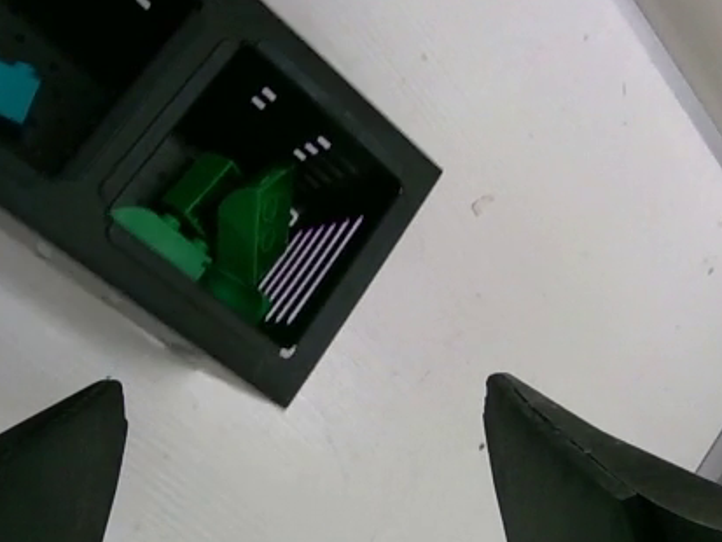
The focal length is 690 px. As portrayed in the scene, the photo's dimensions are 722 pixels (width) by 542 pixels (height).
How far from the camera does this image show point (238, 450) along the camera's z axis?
0.36 meters

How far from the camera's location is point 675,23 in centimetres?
50.2

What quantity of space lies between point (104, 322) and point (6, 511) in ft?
0.82

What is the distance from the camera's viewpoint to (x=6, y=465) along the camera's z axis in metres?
0.09

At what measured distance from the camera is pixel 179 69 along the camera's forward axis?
0.720 feet

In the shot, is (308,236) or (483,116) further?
(483,116)

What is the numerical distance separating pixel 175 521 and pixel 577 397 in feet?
0.88

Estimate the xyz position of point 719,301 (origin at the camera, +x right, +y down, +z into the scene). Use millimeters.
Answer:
(265, 23, 521)

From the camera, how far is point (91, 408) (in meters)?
0.12

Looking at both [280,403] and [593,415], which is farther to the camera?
[593,415]

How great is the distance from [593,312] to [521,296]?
0.06 metres

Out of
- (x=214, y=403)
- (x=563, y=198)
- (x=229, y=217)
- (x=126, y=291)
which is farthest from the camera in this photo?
(x=563, y=198)

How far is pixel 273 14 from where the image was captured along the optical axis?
23.4cm

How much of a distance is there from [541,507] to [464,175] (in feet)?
1.08

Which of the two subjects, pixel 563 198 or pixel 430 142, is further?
pixel 563 198

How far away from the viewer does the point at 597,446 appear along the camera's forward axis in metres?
0.10

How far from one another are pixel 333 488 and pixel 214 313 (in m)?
0.19

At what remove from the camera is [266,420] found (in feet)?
1.20

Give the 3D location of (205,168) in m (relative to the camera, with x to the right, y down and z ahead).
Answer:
(-0.068, -0.045, 0.302)

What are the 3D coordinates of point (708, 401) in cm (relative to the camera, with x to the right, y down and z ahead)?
(25.7, 9.7, 51.5)

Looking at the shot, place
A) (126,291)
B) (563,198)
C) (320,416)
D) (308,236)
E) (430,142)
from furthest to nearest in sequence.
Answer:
1. (563,198)
2. (430,142)
3. (320,416)
4. (308,236)
5. (126,291)

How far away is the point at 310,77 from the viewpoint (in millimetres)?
239

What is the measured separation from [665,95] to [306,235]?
1.054 ft
